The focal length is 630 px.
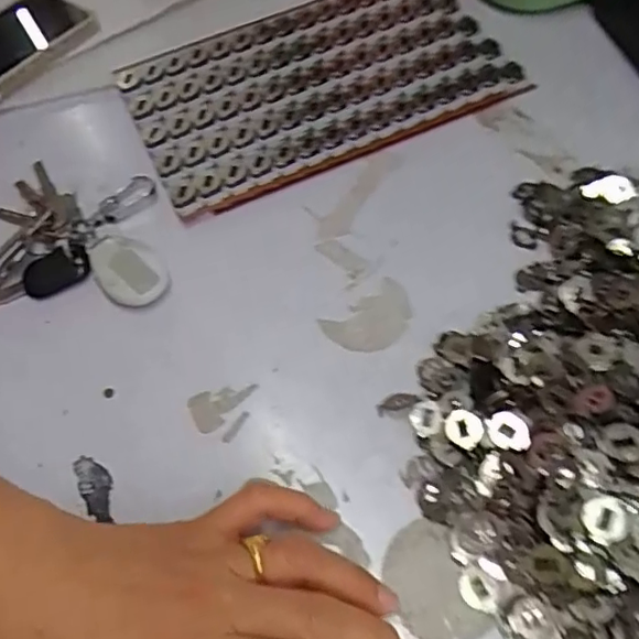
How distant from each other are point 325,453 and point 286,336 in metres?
0.071

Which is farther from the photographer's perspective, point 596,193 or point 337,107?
point 337,107

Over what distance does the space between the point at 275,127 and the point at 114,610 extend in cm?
31.0

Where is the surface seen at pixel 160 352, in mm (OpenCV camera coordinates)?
(-92, 19, 362)

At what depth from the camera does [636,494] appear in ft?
0.924

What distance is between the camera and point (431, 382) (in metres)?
0.339

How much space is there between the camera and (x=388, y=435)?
0.329 m

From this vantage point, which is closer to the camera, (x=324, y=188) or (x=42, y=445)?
(x=42, y=445)

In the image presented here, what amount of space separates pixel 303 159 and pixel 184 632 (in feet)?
0.946

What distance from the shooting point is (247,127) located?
1.409 ft

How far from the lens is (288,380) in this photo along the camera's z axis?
35.1 cm

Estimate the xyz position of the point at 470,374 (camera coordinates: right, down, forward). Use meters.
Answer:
(0.081, 0.029, 0.336)

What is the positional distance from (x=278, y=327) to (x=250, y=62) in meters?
0.219

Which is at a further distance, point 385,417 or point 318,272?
point 318,272

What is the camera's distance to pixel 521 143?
16.83 inches

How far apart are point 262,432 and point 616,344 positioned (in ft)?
0.603

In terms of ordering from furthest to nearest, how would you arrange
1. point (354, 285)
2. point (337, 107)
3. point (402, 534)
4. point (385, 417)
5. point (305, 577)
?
point (337, 107) → point (354, 285) → point (385, 417) → point (402, 534) → point (305, 577)

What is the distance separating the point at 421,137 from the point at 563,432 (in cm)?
23.1

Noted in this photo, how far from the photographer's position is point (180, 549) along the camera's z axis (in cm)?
27.3

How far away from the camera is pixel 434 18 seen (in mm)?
472

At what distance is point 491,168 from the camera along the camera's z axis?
1.355 ft

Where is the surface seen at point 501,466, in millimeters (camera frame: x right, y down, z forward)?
(86, 70, 299)

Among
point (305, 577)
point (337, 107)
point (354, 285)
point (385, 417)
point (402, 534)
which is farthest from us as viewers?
point (337, 107)
